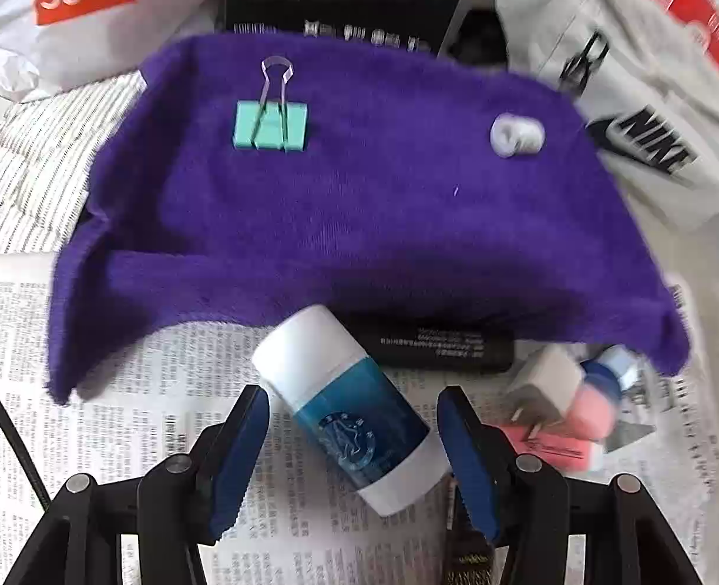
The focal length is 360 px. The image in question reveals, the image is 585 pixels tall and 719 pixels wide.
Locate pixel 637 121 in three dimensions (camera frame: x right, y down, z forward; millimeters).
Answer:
(256, -159, 230)

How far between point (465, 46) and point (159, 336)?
15.90 inches

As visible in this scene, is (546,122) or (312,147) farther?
(546,122)

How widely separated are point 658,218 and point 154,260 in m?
0.45

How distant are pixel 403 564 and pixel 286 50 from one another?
0.31 m

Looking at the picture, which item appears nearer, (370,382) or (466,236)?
(370,382)

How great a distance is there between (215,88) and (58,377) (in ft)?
0.68

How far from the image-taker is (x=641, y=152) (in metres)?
0.25

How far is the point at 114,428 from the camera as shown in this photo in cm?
11.5

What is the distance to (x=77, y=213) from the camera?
6.15 inches

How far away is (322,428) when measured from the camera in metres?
0.11

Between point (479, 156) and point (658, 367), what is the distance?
20.1 cm

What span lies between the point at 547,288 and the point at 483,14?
379mm

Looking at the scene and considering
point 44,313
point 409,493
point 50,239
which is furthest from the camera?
point 50,239

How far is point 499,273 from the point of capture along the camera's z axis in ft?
0.61

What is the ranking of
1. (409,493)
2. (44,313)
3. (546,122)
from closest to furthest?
(409,493), (44,313), (546,122)

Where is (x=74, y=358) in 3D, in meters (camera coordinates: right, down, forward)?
(-0.109, 0.024, 0.104)

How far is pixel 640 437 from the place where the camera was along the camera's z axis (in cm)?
16.2

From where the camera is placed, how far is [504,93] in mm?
252

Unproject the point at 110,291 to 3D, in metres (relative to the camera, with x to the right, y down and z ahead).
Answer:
(-0.092, -0.001, 0.110)

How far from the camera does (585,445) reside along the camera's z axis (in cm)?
14.2

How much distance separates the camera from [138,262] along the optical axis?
0.11 m

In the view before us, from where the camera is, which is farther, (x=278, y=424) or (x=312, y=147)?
(x=312, y=147)
